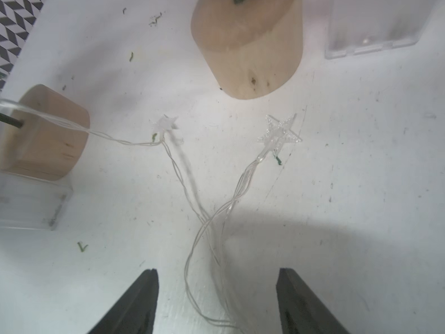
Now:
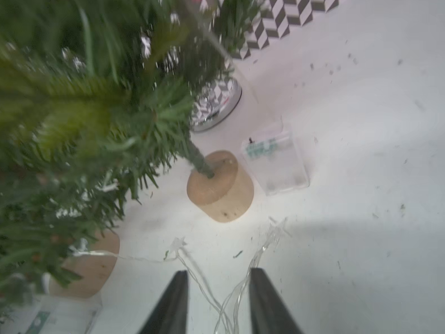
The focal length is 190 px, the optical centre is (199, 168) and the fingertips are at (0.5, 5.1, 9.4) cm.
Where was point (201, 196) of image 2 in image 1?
[219, 36]
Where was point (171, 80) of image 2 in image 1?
out of view
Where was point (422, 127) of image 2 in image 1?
out of view
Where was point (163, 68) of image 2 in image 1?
out of view
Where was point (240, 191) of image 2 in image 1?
[291, 35]
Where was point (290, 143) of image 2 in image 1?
out of view
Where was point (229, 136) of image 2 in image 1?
out of view
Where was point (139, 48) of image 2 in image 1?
out of view
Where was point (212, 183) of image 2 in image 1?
[242, 11]
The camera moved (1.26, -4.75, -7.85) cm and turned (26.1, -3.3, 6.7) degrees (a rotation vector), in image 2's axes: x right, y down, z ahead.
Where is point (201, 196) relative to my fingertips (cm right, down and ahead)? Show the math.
In image 1: (219, 36)
Lens distortion: small, but non-square pixels can throw off triangulation
Depth ≈ 21.9 cm
Right of the camera = (x - centre x) × depth / focal length = (201 - 199) × 21.9 / 190 = 0.2 cm
Down from the camera = (y - centre y) × depth / focal length = (196 - 168) × 21.9 / 190 = 3.2 cm
Offset = (right, down, depth) - fingertips = (0.2, 3.2, 21.9) - (0.5, 5.1, 9.4) = (-0.3, -1.9, 12.5) cm
Between the fingers? no
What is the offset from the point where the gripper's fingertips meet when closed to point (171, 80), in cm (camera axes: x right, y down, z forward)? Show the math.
In image 1: out of view, so can't triangulate
Depth ≈ 11.4 cm
Right of the camera ≈ -1.7 cm
Down from the camera ≈ -4.9 cm
Offset = (right, down, depth) - fingertips = (-1.7, -4.9, 11.4) - (0.5, 5.1, 9.4) = (-2.2, -10.0, 2.0) cm
Between the fingers? no
